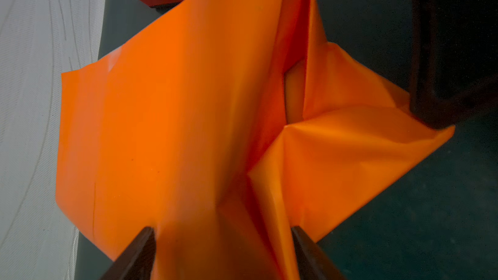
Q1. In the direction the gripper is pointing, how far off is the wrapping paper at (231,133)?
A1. 0.9 cm

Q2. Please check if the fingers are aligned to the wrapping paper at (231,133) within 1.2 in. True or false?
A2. false

